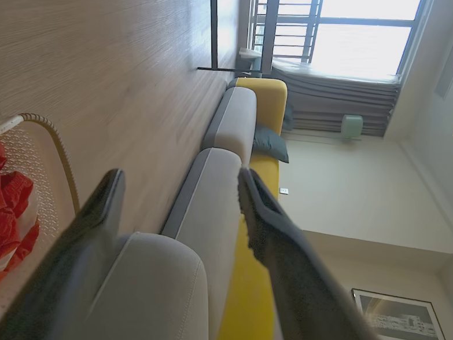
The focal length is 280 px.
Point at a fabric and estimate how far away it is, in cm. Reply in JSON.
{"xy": [229, 134], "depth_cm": 210.5}
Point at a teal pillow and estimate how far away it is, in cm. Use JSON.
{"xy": [270, 146], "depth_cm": 281.9}
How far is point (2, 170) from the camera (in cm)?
47.1
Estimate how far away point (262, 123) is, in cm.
307.4
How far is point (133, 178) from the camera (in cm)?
108.1
